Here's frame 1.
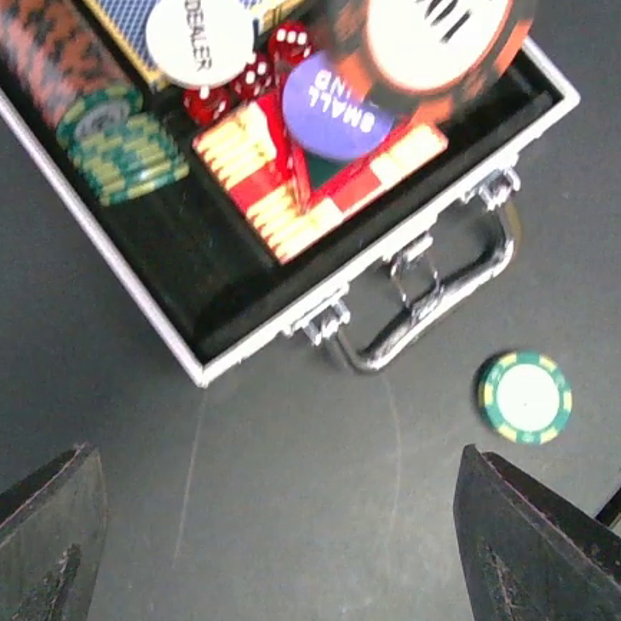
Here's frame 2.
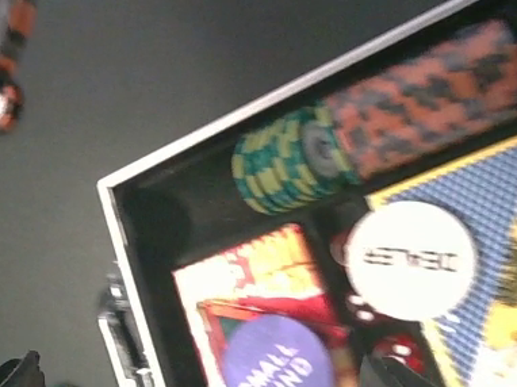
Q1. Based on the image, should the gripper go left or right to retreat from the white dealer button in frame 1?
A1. Right

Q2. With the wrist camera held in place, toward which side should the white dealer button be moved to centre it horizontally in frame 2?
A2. Left

